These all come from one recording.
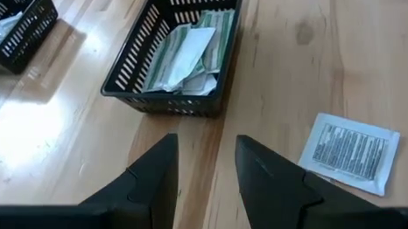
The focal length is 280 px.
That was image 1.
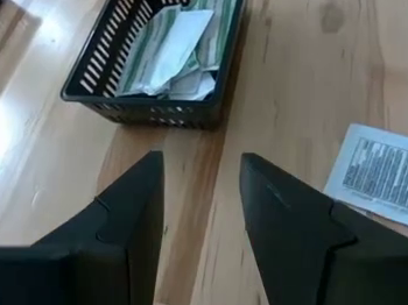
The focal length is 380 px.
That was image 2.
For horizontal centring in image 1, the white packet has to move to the left.
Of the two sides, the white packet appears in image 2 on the right.
